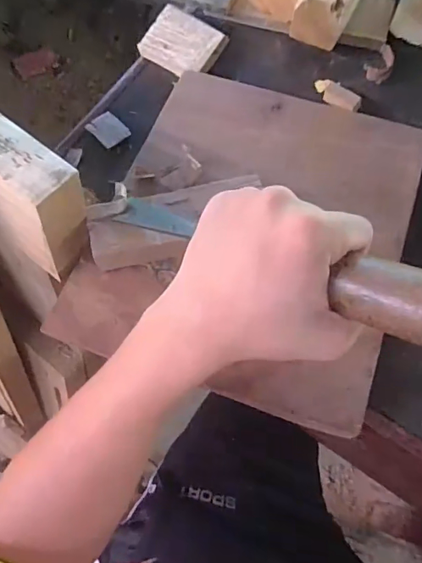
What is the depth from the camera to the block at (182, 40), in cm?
44.8
